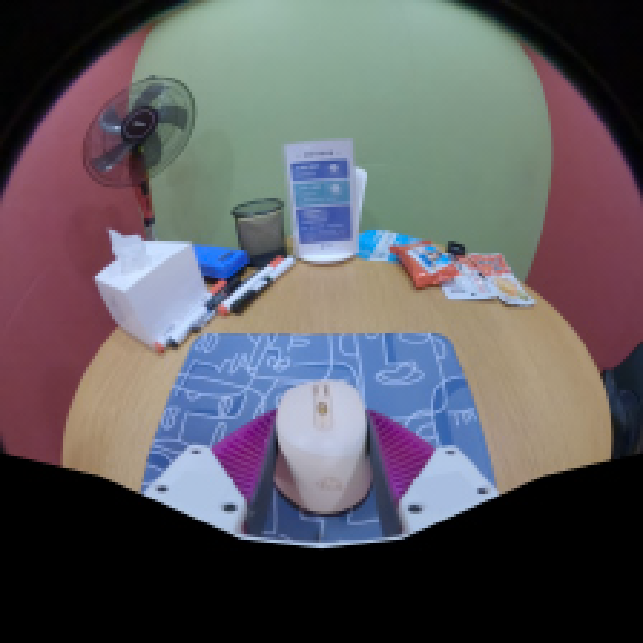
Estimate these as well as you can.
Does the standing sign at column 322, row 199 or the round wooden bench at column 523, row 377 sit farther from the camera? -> standing sign
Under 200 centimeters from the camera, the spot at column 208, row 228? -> Yes.
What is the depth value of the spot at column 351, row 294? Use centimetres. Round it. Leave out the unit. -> 34
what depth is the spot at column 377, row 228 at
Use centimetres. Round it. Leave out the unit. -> 115
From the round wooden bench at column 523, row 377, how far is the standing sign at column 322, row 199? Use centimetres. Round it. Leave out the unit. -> 37
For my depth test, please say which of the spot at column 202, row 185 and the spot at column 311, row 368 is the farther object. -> spot at column 202, row 185
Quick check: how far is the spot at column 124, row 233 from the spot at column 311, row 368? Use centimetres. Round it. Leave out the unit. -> 139
